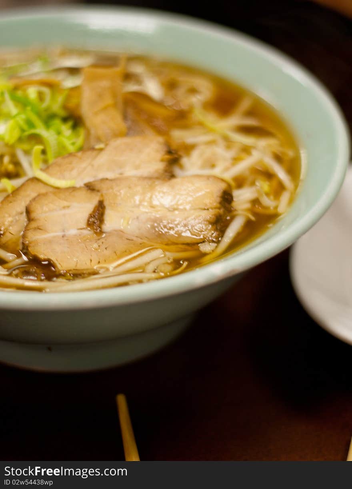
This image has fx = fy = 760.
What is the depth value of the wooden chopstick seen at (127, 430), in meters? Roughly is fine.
0.27
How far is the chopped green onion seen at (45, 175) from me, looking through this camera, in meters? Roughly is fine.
0.30
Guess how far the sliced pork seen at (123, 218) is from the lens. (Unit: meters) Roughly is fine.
0.29
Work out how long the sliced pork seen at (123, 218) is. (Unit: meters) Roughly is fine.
0.08
